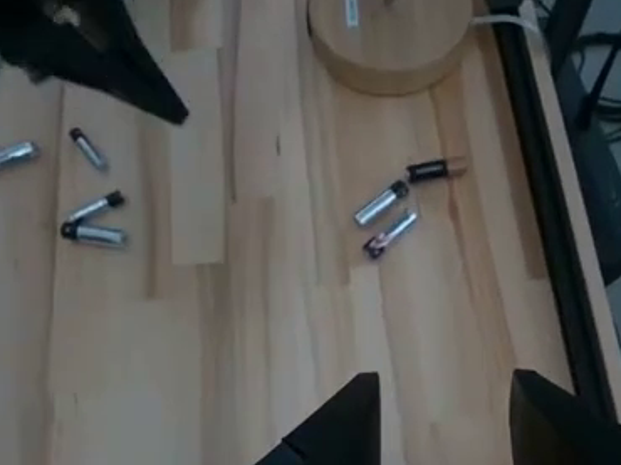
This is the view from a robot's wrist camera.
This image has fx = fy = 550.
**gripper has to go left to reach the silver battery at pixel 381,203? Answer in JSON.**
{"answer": true}

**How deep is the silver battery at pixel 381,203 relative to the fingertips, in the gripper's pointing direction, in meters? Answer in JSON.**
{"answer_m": 0.339}

